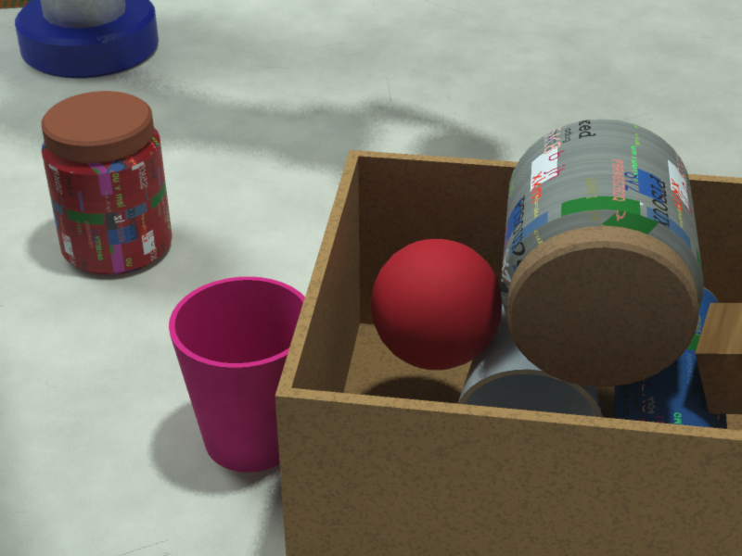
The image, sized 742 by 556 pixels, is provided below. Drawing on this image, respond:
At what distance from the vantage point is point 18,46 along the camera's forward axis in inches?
40.16

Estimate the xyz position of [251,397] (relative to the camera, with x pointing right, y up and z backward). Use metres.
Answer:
(-0.058, -0.058, -0.576)

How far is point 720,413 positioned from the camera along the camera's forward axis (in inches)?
21.78

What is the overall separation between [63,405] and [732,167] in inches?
19.76

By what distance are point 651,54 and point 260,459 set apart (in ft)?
1.870

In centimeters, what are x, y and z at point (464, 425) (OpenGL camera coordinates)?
(3.8, -6.0, -48.3)

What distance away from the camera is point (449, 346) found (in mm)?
574

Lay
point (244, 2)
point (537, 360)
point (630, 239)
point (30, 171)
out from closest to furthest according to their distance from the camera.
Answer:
point (630, 239)
point (537, 360)
point (30, 171)
point (244, 2)

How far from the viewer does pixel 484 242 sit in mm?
664

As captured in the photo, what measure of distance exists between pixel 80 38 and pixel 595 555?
0.632 metres

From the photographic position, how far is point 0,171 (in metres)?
0.856

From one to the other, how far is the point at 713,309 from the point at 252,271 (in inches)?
12.27

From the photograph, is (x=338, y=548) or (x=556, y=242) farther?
(x=338, y=548)

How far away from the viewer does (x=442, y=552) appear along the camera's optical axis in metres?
0.532

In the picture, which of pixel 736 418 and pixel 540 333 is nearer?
pixel 540 333

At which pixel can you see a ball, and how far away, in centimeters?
(436, 304), 56.8 centimeters

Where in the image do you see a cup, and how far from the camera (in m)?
(236, 389), 0.571 m

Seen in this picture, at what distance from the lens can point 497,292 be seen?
23.13 inches

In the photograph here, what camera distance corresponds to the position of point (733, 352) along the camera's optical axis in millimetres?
529
